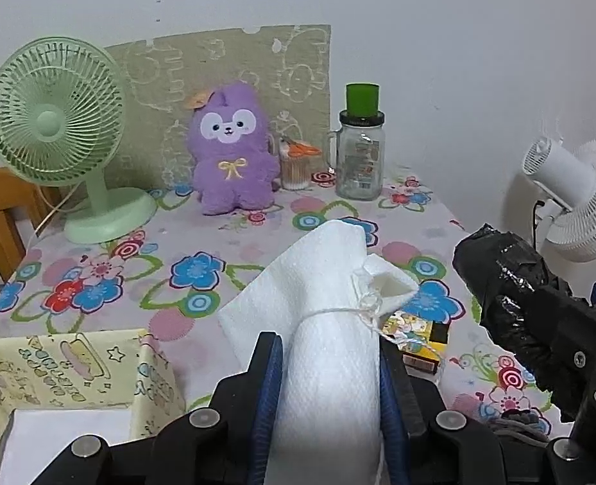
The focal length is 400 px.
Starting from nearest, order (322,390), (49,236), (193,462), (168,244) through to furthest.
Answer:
(193,462) → (322,390) → (168,244) → (49,236)

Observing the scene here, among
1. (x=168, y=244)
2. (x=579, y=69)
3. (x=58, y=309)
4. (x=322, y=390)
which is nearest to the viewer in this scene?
(x=322, y=390)

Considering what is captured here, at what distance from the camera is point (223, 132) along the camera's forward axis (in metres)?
0.61

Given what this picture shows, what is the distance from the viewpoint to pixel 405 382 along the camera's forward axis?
3.72 inches

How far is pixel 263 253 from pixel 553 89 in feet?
2.54

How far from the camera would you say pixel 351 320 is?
4.25 inches

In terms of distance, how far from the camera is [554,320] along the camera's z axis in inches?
4.59

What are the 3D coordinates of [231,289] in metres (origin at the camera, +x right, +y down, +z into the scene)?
(-0.080, 0.056, 0.471)

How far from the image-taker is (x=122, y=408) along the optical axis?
30.5cm

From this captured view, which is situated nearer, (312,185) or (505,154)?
(312,185)

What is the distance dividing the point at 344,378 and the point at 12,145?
1.844 feet

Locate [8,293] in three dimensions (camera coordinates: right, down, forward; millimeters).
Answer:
(-432, 75, 469)

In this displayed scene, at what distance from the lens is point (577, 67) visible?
0.71m

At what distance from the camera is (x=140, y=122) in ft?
2.22

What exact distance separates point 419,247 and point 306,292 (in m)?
0.44

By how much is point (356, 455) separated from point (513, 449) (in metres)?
0.04

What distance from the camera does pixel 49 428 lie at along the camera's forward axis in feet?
0.93

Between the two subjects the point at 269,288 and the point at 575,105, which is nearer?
the point at 269,288

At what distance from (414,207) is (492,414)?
397mm

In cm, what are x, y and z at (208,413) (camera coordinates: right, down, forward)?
(-2.0, 3.7, 8.0)

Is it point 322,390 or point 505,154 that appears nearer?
point 322,390

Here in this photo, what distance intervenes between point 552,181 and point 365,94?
1.419ft

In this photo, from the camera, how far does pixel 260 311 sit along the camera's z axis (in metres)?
0.13
